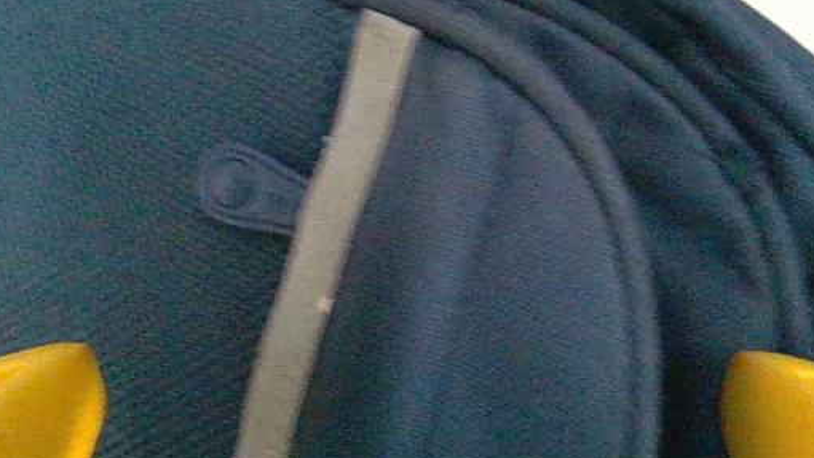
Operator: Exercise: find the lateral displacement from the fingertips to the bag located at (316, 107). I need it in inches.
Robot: left 0.6 inches
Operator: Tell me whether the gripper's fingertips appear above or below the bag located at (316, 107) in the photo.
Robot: below
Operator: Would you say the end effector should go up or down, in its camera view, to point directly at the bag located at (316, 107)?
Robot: up
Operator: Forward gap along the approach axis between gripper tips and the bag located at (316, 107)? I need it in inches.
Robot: 1.3 inches
